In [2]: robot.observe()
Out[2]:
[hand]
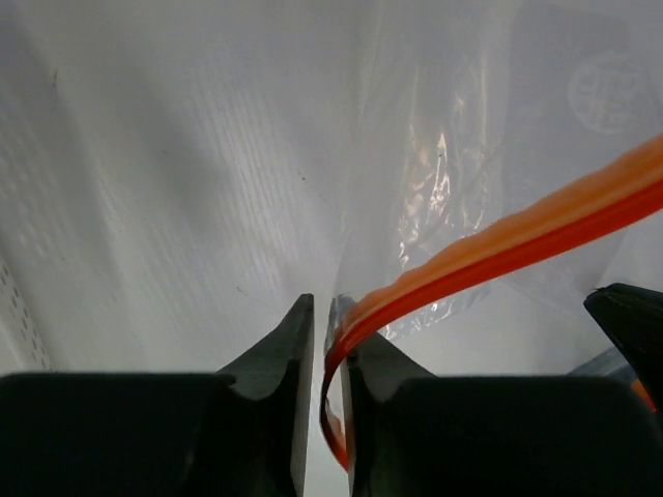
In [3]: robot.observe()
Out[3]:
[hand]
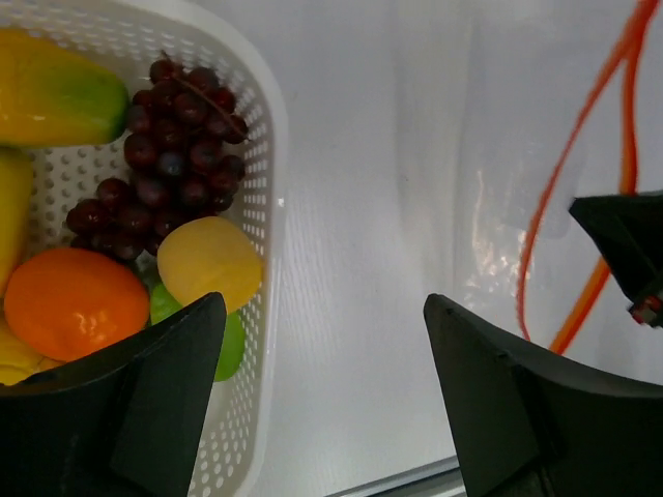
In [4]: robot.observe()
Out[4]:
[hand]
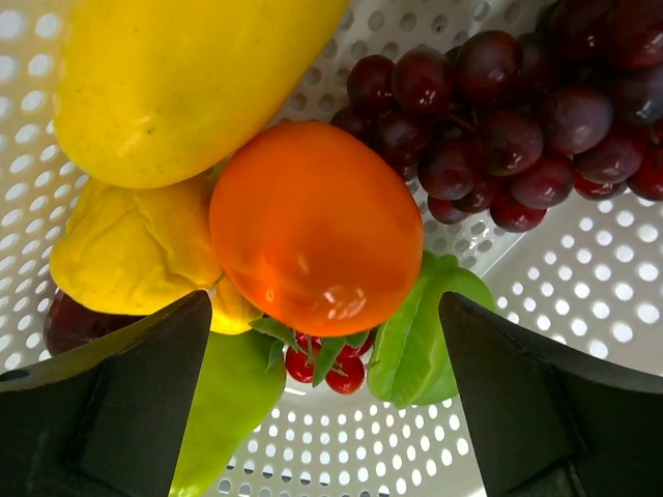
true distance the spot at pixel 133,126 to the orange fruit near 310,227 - 6 centimeters
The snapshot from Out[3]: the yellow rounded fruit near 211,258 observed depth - 24 centimeters
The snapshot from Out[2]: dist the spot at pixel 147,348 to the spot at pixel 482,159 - 25 centimeters
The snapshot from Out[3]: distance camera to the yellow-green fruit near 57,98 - 23 centimeters
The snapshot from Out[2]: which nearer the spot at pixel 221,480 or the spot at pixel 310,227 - the spot at pixel 221,480
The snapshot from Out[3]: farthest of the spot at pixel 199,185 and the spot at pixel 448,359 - the spot at pixel 199,185
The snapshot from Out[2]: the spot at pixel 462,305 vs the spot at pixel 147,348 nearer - the spot at pixel 147,348
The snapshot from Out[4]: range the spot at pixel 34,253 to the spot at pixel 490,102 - 19 centimeters
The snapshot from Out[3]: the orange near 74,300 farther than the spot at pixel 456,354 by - 13 centimeters
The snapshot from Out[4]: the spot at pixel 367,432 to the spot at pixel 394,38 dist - 22 centimeters
